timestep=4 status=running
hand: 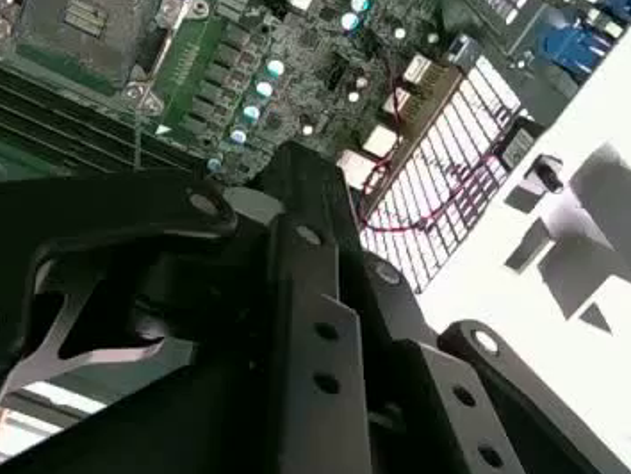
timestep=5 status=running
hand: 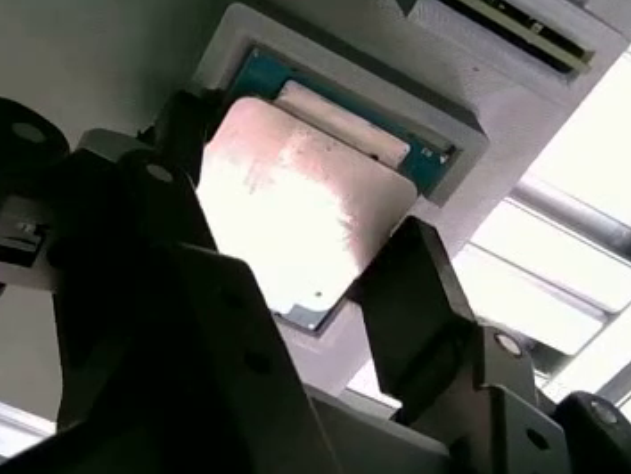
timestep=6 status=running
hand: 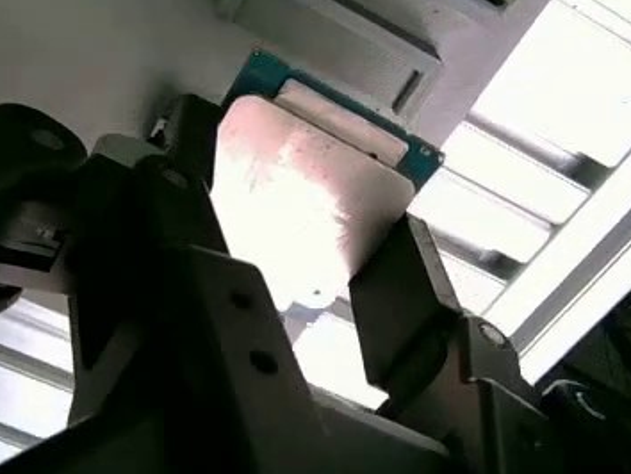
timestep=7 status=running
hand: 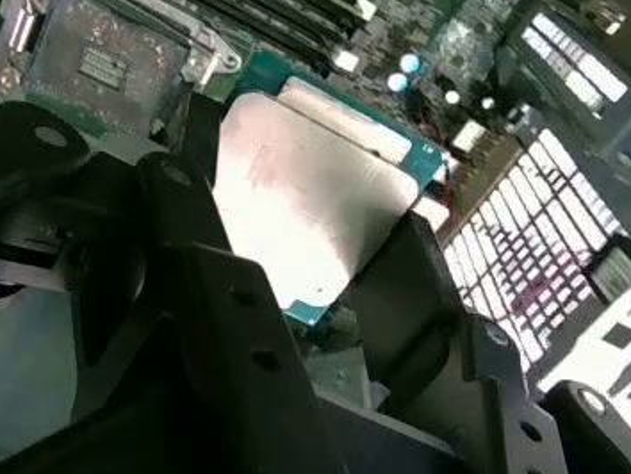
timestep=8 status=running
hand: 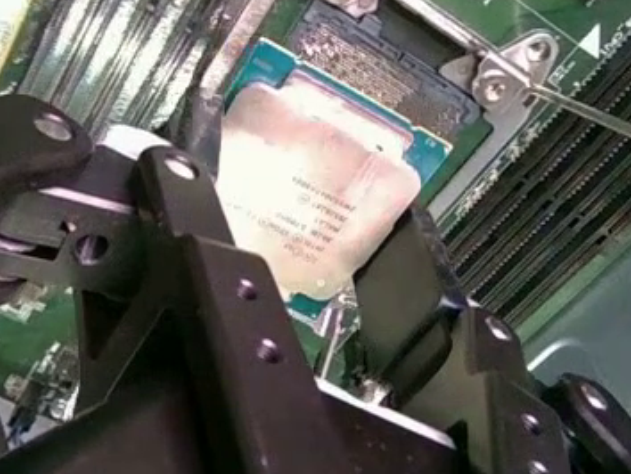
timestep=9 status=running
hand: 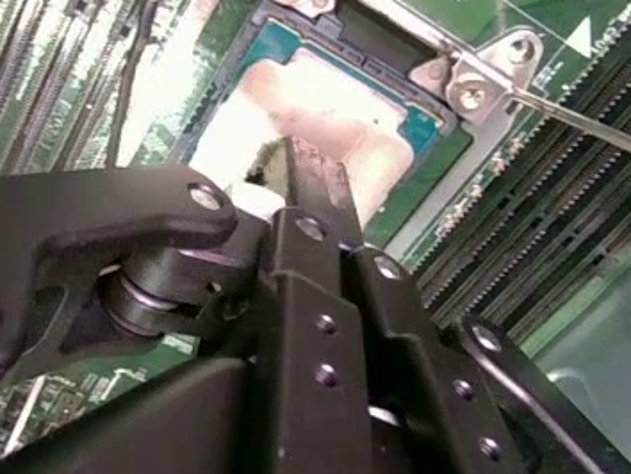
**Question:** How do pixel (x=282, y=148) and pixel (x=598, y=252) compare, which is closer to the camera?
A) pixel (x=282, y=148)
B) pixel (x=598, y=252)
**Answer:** A

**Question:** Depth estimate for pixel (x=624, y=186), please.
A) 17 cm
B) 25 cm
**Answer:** A

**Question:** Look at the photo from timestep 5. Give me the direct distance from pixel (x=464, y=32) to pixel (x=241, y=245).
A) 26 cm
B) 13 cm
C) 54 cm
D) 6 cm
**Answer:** D

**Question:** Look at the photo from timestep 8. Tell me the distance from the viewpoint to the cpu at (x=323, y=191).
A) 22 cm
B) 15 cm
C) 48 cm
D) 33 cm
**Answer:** B

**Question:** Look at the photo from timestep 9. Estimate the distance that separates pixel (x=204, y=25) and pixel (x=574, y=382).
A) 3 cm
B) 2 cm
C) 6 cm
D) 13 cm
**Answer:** D

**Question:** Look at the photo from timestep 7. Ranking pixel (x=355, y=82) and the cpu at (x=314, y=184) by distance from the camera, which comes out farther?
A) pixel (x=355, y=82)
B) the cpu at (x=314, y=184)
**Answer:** A

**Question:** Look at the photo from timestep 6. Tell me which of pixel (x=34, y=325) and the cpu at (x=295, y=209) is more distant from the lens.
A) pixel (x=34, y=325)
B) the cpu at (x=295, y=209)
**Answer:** A

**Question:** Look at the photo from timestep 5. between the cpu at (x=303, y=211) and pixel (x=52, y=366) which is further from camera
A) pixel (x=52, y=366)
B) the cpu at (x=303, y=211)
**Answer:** A

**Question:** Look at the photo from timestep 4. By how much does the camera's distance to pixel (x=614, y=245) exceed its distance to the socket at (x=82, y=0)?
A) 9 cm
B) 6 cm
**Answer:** B

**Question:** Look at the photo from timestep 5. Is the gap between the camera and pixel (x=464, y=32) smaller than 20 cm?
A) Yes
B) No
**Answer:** A

